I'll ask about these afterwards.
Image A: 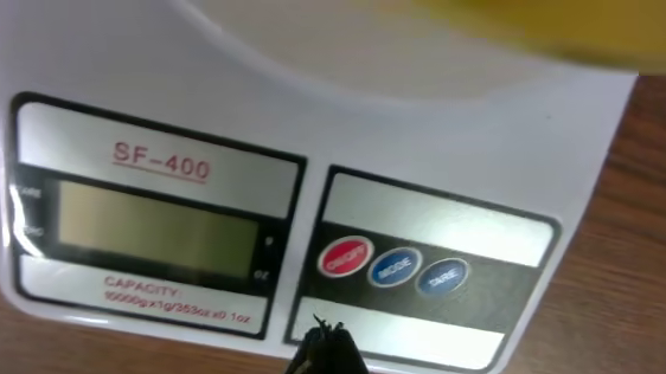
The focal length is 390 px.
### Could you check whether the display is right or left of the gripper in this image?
left

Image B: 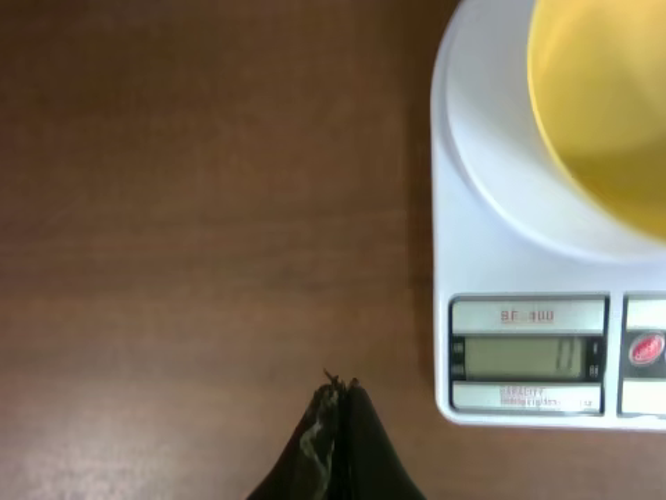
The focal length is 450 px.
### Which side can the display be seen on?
right

